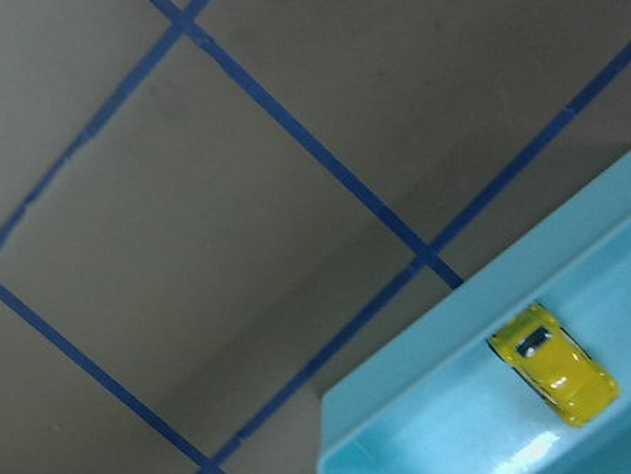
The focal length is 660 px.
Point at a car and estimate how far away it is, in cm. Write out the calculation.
Location: (575, 385)
Edge pixels: (533, 387), (576, 344)
Span in pixels = √((576 - 533)² + (387 - 344)²) = 61 px
Physical span ≈ 4.1 cm
Depth = focal length × physical span / span in pixels = 660 × 4.1 / 61 = 44.4 cm
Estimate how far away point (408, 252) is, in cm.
48.5
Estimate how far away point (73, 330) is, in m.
0.513
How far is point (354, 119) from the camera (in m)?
0.464
